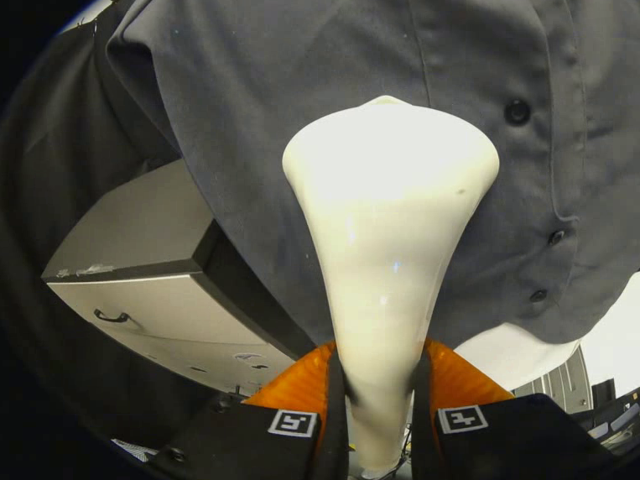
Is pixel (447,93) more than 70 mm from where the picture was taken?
Yes
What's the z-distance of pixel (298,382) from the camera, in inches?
3.5 in
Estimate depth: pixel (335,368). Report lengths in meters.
0.099 m
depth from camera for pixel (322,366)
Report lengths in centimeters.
10.3 cm
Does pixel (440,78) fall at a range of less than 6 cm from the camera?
No
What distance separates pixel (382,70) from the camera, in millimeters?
103 mm
